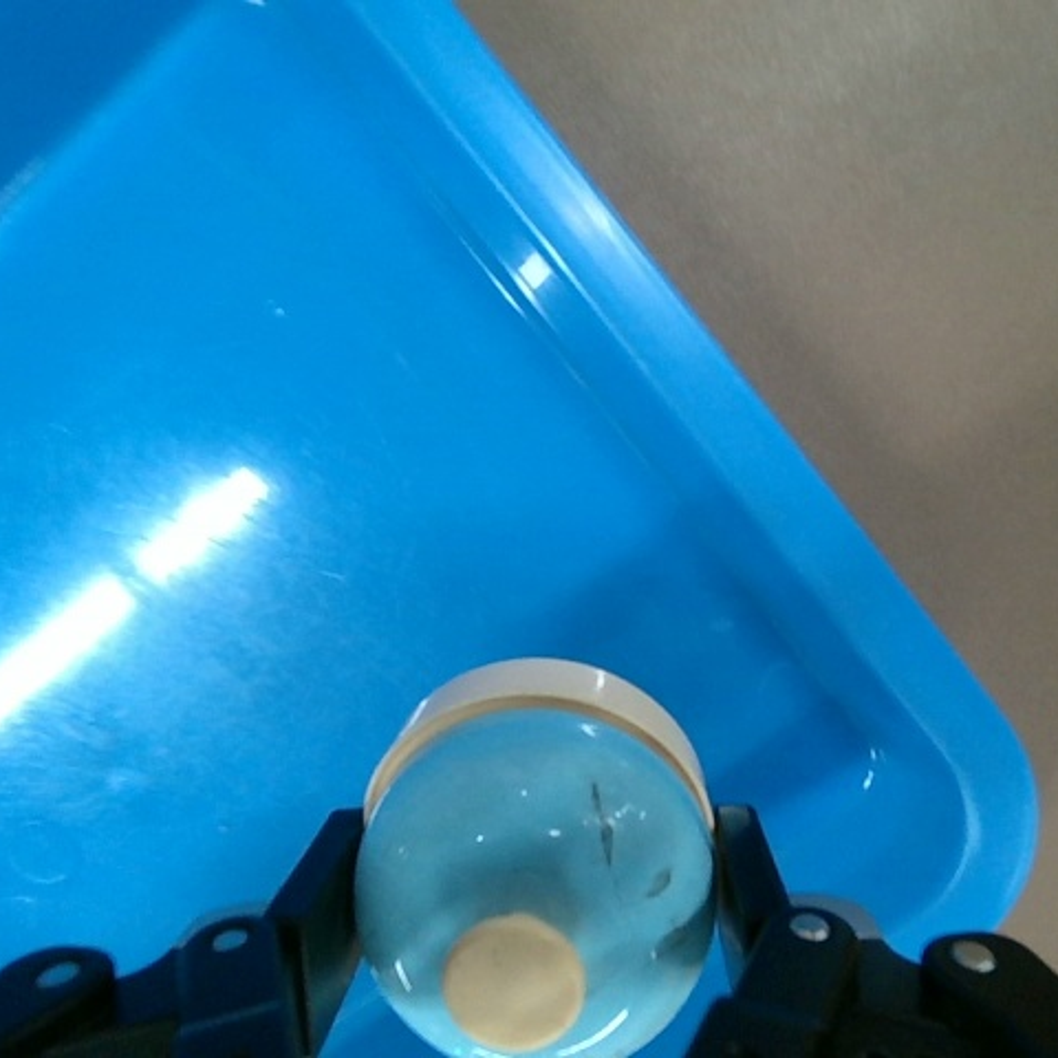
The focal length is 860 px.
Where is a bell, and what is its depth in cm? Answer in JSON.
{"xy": [538, 882], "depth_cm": 12.1}
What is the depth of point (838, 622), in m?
0.151
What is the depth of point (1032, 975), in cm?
10.0
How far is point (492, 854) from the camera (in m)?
0.122
